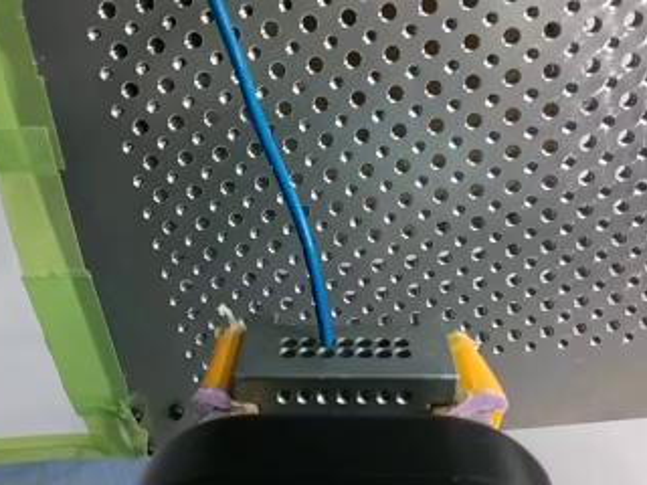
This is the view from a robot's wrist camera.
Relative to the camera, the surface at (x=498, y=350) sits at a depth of 39.2 cm.
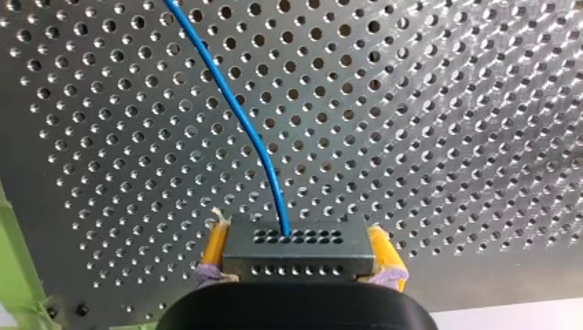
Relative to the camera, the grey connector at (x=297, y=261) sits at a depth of 12.2 cm.
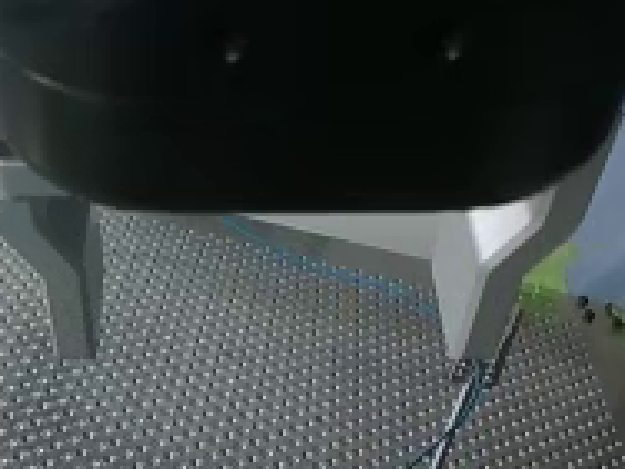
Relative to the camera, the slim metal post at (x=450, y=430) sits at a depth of 72.1 cm.
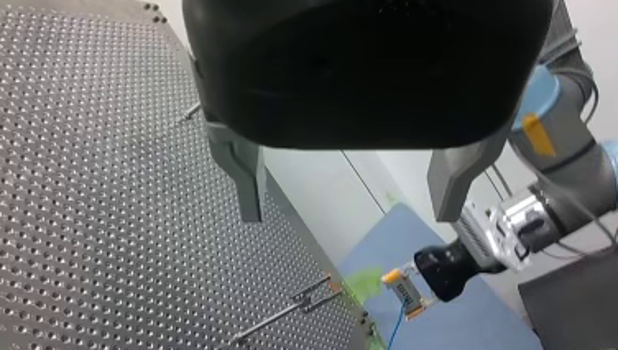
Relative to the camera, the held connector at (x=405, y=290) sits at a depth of 65.9 cm.
